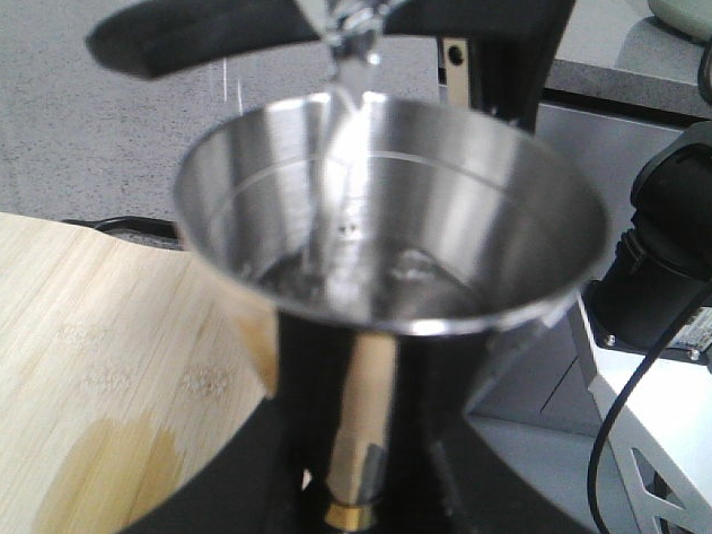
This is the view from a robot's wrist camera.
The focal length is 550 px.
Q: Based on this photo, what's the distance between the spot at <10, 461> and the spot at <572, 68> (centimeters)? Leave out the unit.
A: 68.2
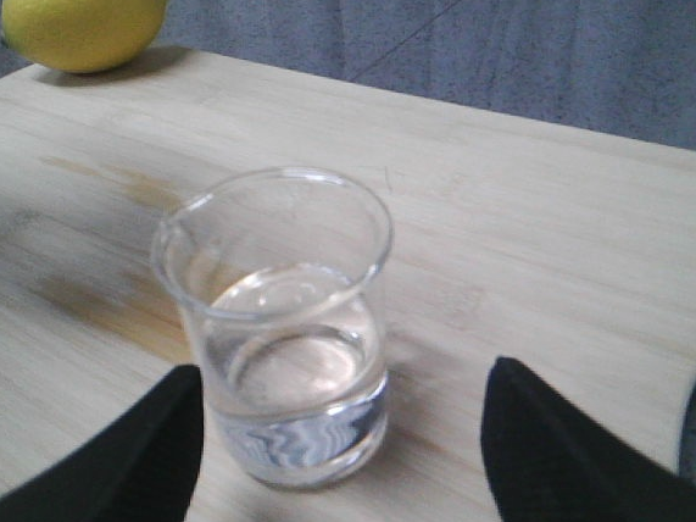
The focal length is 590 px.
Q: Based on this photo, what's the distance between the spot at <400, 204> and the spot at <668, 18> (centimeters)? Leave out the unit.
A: 31.6
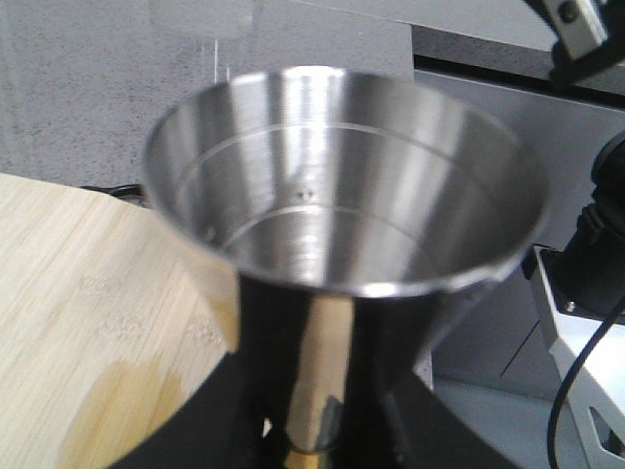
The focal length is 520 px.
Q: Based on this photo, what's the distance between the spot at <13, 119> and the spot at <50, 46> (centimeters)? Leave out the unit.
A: 13.0
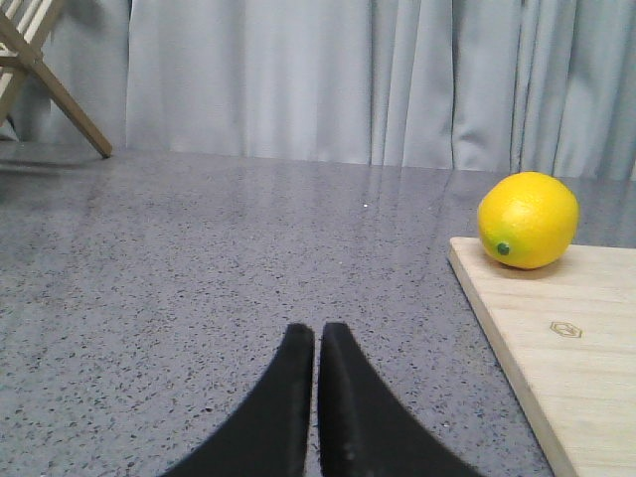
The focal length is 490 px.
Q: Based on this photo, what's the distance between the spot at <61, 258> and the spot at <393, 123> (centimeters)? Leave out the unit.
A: 48.3
